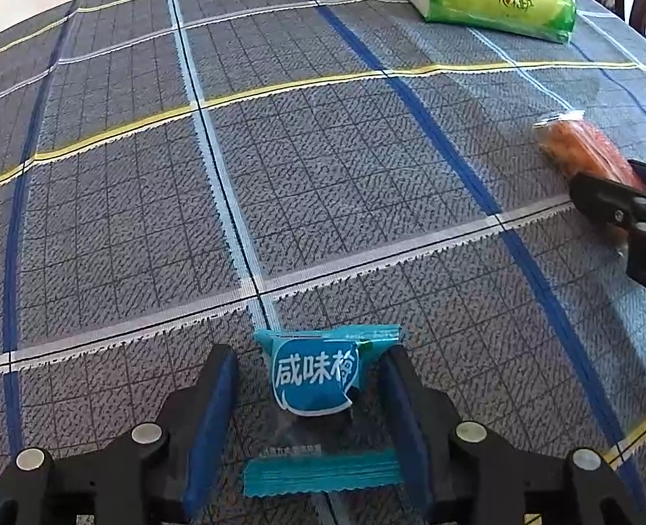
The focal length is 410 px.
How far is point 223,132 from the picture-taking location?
181 millimetres

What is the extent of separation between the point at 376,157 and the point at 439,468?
0.137m

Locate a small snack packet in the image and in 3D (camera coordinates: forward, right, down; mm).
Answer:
(320, 380), at (104, 0, 31)

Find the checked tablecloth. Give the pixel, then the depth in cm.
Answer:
(152, 175), 16.7 cm

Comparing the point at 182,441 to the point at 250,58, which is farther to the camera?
the point at 250,58

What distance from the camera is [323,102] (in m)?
0.195

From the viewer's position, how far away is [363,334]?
11.9 centimetres

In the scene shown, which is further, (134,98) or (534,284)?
(134,98)

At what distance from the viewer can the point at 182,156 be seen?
6.81 inches

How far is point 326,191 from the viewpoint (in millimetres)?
165

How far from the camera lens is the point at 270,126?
18.4 centimetres

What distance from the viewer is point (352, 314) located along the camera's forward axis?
0.138 meters

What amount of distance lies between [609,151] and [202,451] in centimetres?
22.1

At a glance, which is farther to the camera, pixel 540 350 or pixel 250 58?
pixel 250 58

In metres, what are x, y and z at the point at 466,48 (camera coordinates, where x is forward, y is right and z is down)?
(0.237, 0.100, -0.146)

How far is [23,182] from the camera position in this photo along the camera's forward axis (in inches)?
6.46

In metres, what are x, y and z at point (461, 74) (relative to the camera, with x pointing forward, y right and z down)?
(0.217, 0.086, -0.114)

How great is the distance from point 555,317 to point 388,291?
6.9 cm

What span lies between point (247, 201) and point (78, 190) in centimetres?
8.4
